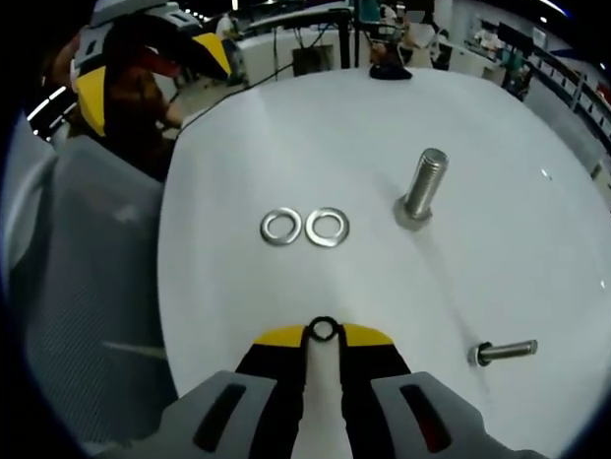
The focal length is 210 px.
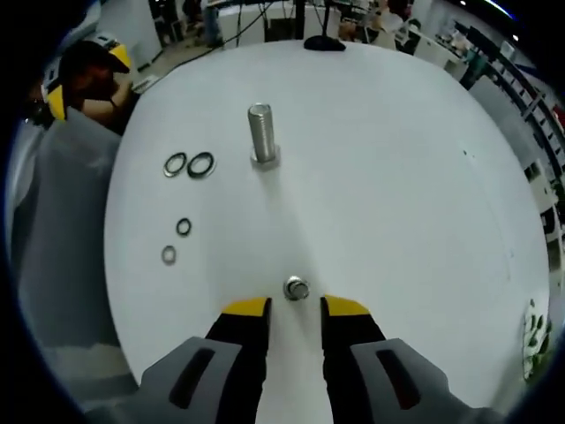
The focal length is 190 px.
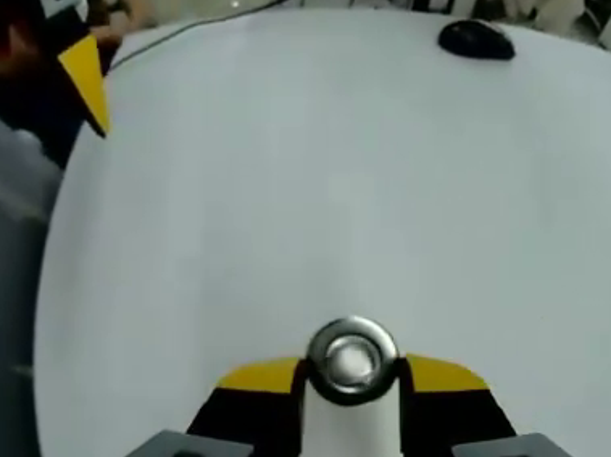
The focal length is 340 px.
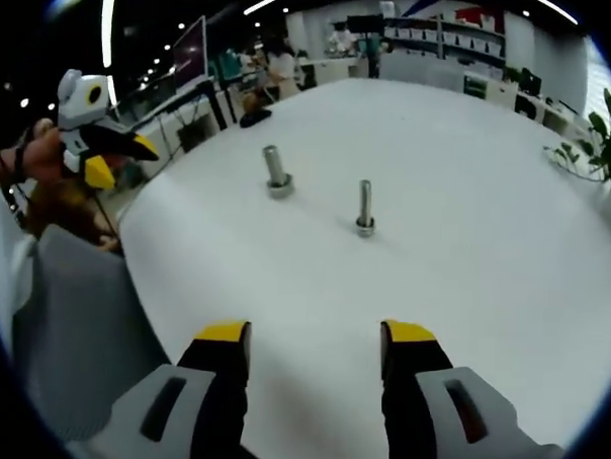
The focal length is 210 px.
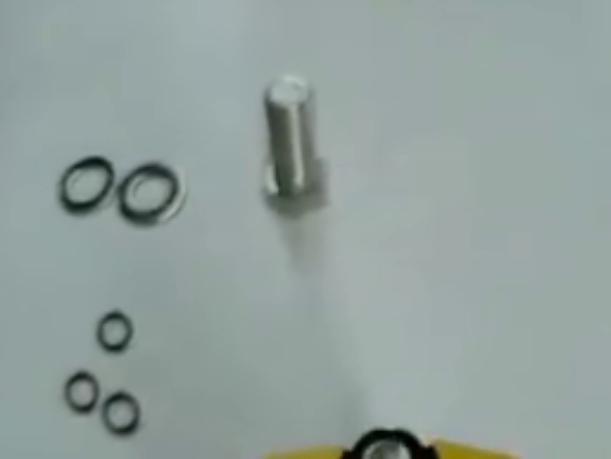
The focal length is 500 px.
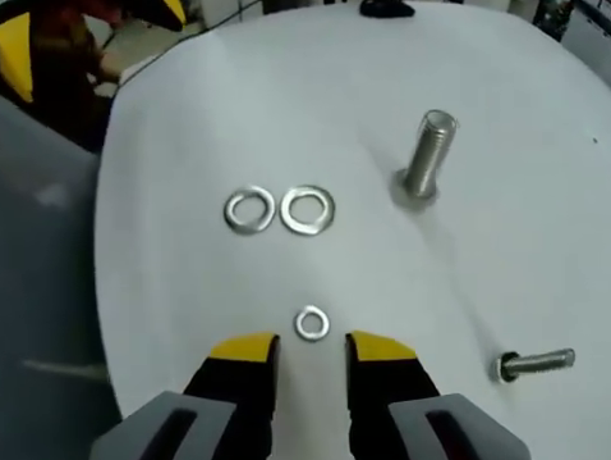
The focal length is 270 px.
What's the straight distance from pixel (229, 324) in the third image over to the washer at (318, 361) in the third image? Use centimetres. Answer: 10.2 cm
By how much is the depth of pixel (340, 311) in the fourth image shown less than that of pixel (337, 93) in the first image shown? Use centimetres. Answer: 14.8 cm
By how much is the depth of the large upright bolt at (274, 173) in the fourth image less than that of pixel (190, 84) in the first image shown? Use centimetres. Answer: 335.1 cm
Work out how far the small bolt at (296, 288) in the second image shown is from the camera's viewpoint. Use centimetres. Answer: 14.6 cm
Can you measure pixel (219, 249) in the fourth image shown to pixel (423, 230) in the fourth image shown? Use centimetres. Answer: 22.9 cm
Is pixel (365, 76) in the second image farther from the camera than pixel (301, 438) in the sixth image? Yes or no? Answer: yes
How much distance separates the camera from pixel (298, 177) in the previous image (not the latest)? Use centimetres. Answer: 22.2 cm
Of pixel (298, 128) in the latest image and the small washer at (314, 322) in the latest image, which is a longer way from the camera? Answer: pixel (298, 128) in the latest image
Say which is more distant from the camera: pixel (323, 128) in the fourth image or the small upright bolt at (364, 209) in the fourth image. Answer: pixel (323, 128) in the fourth image
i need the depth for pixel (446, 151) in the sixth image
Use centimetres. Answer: 12.9 cm
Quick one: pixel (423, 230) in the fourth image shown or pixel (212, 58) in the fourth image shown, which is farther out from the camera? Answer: pixel (212, 58) in the fourth image shown
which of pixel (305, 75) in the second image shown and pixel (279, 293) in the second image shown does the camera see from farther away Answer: pixel (305, 75) in the second image shown
